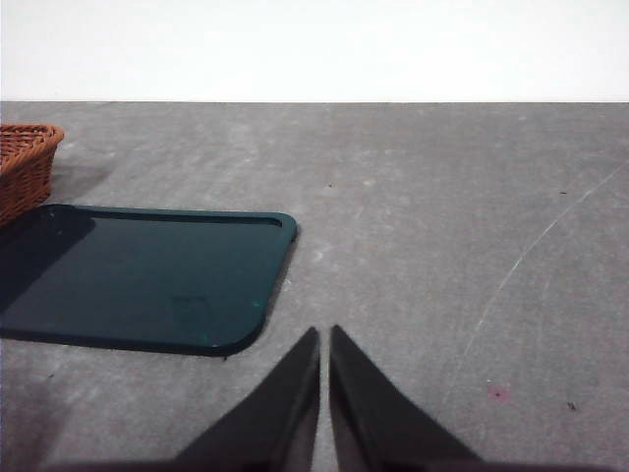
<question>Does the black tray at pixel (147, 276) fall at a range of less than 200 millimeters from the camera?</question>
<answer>Nope.</answer>
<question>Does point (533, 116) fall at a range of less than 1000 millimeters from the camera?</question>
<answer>Yep.</answer>
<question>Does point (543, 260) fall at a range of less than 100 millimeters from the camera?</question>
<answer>Nope.</answer>
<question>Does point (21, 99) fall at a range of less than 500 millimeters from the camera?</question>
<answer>Nope.</answer>
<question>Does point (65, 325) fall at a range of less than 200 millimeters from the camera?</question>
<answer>Nope.</answer>
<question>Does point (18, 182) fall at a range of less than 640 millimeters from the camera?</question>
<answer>Yep.</answer>
